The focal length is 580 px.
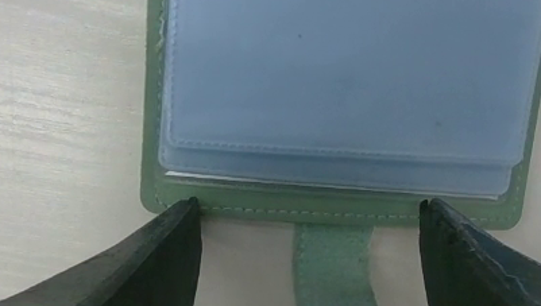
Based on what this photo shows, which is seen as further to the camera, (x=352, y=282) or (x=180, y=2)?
(x=352, y=282)

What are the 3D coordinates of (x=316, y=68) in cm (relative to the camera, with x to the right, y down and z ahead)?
(1.1, -2.1, 14.2)

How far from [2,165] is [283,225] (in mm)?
72

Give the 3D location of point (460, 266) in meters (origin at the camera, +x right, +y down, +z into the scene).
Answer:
(0.035, 0.021, 0.103)

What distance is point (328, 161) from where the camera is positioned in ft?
0.485

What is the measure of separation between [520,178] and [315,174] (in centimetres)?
5.8

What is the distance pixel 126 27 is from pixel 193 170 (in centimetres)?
3.8

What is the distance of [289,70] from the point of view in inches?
5.57

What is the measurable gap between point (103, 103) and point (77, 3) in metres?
0.024

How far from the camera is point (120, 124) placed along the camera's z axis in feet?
0.487

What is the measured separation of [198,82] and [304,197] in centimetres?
4.0

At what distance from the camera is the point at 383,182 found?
5.95 inches

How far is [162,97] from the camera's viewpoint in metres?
0.143

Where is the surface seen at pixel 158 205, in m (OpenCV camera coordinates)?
(-0.028, 0.013, 0.152)

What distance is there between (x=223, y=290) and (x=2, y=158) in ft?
0.214

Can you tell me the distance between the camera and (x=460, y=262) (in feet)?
0.339

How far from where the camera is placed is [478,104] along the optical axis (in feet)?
0.483

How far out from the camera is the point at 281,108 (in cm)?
14.3

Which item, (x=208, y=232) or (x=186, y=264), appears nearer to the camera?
(x=186, y=264)

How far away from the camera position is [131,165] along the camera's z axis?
5.93 inches
